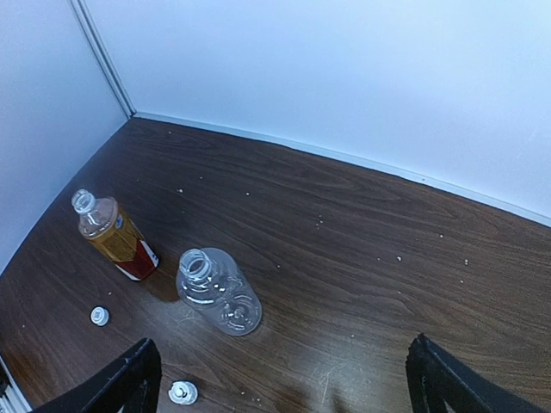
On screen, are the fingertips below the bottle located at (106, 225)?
Yes.
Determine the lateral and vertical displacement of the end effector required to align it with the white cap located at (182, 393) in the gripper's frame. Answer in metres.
left by 0.126 / down by 0.259
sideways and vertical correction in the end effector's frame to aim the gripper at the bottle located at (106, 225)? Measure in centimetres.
left by 23.3 / down by 7.6
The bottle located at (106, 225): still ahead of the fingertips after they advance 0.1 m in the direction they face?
Yes.
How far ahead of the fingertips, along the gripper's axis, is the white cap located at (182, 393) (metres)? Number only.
0.122
